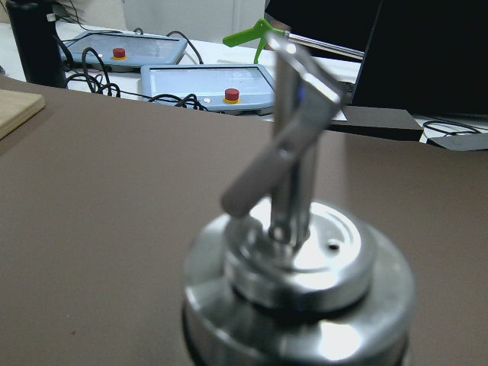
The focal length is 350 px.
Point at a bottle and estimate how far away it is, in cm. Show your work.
Pixel: (33, 19)
Edges: (18, 48), (58, 37)
Size in the image = √((58 - 18)² + (48 - 37)²) = 41 px
True size ≈ 7.2 cm
Depth = focal length × true size / size in the image = 350 × 7.2 / 41 = 61.5 cm
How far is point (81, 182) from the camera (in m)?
0.351
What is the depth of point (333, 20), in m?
1.289
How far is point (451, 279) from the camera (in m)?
0.295
